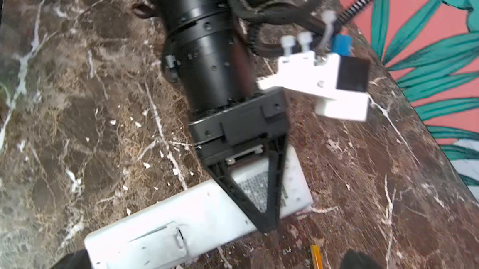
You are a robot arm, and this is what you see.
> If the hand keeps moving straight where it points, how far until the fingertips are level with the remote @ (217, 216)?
9.9cm
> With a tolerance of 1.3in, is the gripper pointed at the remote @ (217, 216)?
no
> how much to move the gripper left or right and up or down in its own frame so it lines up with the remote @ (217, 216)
right 0.5cm, down 8.2cm
